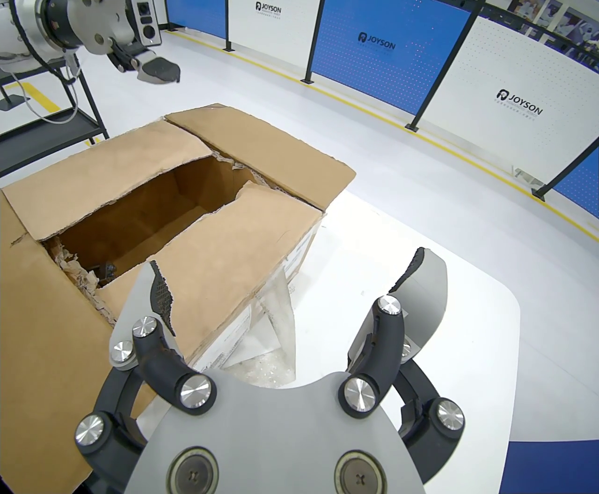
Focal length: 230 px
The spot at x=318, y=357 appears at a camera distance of 0.34 m.
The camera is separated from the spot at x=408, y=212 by 1.60 m.
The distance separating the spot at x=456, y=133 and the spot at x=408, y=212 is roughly 1.44 m.
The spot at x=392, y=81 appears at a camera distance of 2.27 m.
